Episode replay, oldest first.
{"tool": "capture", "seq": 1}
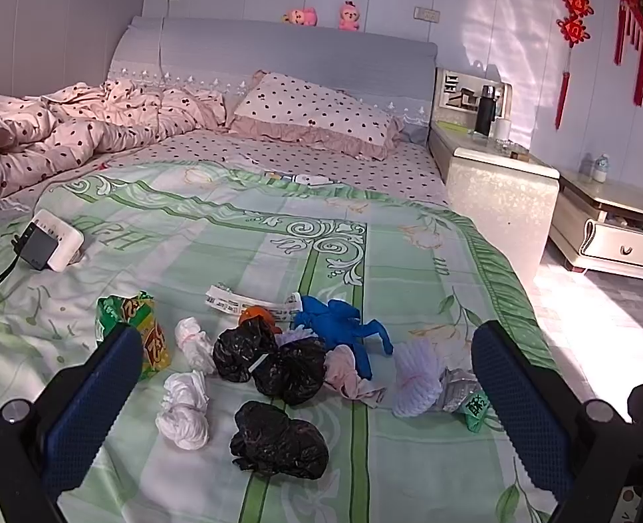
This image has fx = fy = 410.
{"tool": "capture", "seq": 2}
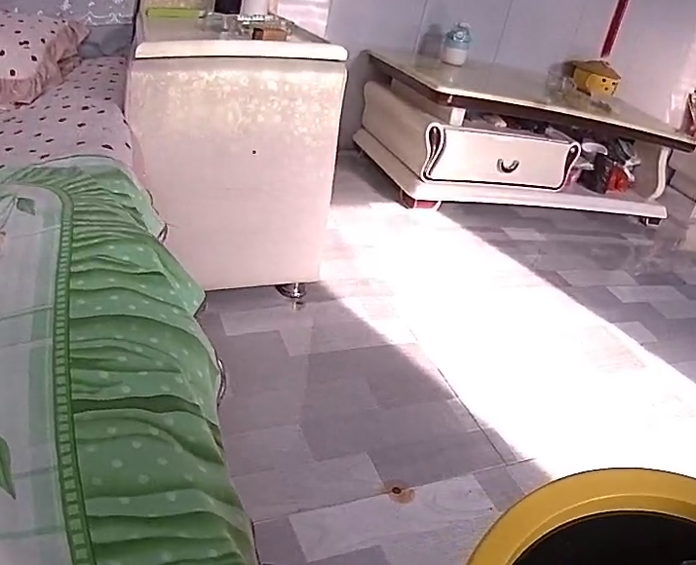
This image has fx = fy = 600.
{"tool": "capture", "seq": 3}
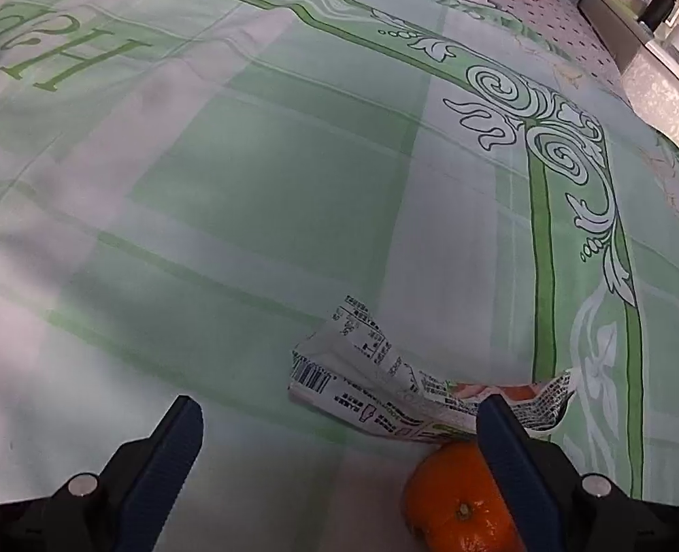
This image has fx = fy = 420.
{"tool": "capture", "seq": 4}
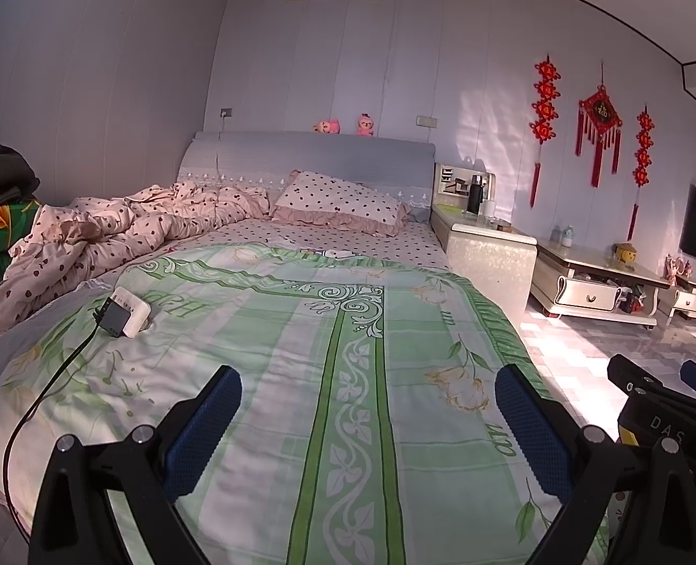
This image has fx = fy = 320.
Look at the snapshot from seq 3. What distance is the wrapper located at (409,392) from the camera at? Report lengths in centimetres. About 13.6 cm.
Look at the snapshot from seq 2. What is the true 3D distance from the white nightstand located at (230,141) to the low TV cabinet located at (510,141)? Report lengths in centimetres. About 115.6 cm.
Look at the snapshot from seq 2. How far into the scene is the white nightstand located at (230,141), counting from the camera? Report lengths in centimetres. About 121.0 cm.
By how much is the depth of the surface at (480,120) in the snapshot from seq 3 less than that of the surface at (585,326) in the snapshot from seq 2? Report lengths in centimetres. 125.8 cm.
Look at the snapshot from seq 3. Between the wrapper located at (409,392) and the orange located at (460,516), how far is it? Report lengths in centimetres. About 4.8 cm.
